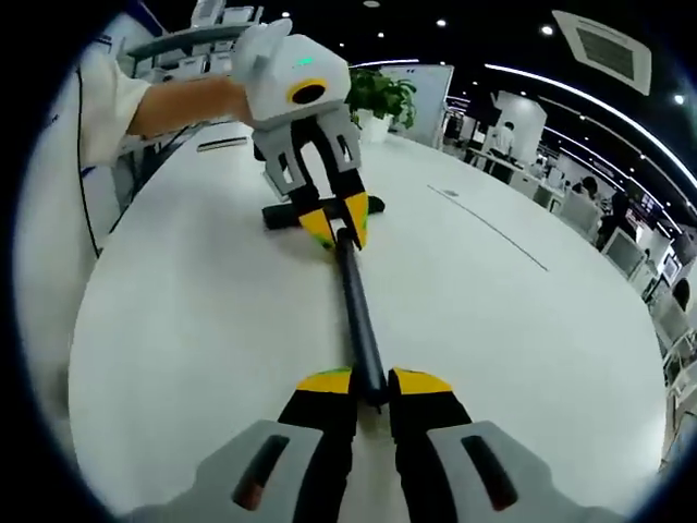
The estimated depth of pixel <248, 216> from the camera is 23.2 cm.
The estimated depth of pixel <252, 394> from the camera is 9.9 cm.
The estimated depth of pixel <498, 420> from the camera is 10.7 cm.
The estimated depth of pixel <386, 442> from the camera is 9.4 cm.
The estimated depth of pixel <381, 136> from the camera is 78.9 cm.
